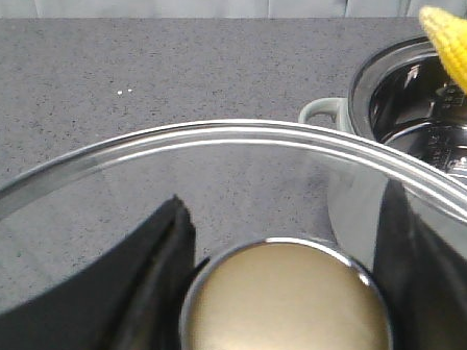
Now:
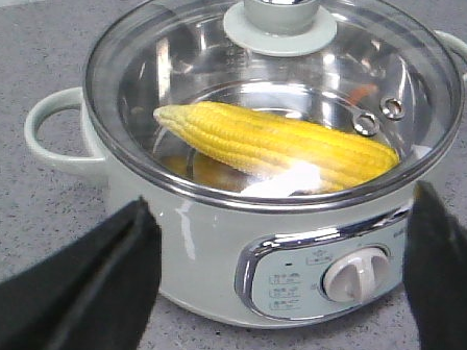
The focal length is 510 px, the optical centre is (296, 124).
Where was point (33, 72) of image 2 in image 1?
[267, 76]
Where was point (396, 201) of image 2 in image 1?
out of view
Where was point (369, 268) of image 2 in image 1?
out of view
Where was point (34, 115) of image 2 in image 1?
[307, 113]
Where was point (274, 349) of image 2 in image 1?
out of view
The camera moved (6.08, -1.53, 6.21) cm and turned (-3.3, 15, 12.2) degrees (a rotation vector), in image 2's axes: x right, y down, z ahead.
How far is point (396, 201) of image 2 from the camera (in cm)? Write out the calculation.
Match in image 1: out of view, so can't triangulate
Depth ~ 26.9 cm
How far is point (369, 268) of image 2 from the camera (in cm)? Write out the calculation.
Match in image 1: out of view, so can't triangulate
Depth ~ 27.2 cm
